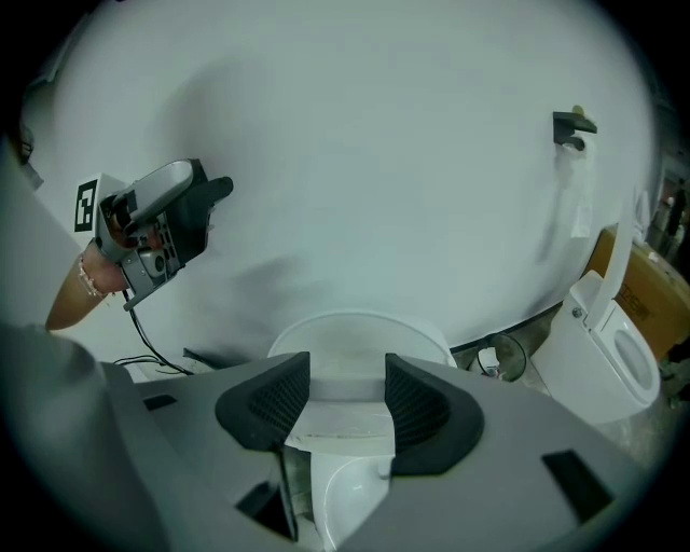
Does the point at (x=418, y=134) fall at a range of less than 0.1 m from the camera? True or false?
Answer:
False.
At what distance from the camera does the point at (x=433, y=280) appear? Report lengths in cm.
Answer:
It's roughly 46 cm from the lens.
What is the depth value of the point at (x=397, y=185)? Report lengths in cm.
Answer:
Around 31 cm.
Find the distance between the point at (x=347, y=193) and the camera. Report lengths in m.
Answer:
0.32 m.
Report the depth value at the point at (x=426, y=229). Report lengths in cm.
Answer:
Maybe 37 cm.
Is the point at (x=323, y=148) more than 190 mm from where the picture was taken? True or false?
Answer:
True.
